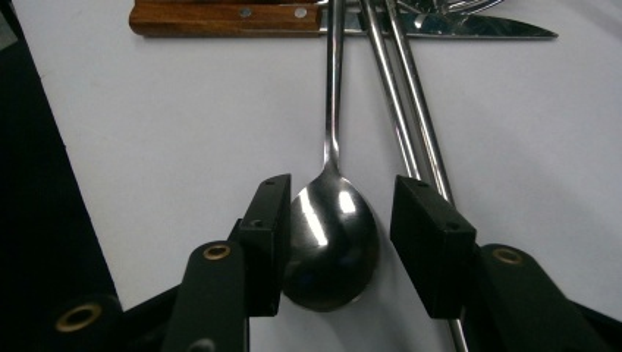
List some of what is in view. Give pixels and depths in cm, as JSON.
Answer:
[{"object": "spoon", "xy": [333, 239], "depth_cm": 9.3}]

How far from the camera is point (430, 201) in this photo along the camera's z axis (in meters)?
0.080

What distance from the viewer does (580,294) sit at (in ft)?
0.327

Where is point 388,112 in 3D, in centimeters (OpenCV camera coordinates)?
(3.3, -2.7, 13.4)

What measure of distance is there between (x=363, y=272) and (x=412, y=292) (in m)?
0.025

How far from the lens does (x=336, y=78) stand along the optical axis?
140 millimetres

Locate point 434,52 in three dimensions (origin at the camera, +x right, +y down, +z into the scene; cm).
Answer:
(5.7, -5.7, 14.5)

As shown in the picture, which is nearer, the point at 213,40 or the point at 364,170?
the point at 364,170

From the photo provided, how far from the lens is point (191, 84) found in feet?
0.497

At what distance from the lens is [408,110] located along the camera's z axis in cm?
13.3

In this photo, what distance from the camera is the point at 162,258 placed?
11.9 cm

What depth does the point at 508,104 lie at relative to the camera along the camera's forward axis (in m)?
0.130

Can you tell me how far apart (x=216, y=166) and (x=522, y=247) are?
0.384ft

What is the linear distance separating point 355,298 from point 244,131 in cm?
8.1

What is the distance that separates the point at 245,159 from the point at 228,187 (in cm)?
1.4

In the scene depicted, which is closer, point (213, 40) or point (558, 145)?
point (558, 145)

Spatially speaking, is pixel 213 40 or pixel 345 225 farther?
pixel 213 40

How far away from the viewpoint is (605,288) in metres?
0.100
